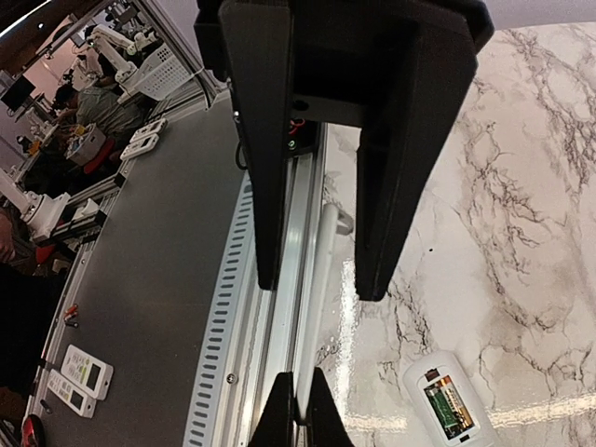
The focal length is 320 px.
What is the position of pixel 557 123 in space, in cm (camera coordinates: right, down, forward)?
(31.8, -11.7, 27.9)

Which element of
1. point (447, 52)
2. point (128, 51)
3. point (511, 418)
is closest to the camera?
point (447, 52)

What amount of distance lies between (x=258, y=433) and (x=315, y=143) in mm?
399

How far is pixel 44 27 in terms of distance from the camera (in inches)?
98.73

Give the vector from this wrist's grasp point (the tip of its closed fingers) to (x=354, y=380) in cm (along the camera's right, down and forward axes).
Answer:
(5.2, 8.4, 15.3)

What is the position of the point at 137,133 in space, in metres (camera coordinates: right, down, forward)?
(-0.407, -0.233, 0.766)

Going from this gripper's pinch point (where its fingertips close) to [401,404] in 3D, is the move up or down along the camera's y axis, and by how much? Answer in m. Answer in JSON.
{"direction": "down", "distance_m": 0.095}

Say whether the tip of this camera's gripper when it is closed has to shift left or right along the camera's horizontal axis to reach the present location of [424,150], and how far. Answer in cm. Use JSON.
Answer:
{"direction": "right", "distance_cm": 3.2}

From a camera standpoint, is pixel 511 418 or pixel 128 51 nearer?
pixel 511 418

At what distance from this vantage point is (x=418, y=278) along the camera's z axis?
27.3 centimetres

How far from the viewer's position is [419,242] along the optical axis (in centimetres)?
29.1

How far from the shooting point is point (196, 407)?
0.291 metres

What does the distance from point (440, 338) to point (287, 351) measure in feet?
0.464

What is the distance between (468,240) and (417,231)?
0.052 m

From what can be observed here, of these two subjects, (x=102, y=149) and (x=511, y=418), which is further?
(x=102, y=149)

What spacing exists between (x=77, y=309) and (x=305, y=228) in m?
0.461

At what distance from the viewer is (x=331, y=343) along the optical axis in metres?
0.276

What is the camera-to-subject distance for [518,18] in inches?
16.25

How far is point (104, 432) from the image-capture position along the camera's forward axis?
0.315 meters

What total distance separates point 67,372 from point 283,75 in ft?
1.810

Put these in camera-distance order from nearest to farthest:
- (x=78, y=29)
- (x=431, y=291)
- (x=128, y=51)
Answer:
1. (x=431, y=291)
2. (x=78, y=29)
3. (x=128, y=51)

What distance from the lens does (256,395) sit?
76 mm

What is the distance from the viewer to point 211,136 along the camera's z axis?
594mm

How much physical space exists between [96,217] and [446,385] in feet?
2.273

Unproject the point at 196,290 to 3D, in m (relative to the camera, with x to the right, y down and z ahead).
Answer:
(-0.119, 0.086, 0.386)

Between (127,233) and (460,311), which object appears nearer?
(460,311)

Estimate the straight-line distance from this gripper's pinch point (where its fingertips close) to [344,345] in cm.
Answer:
19.1
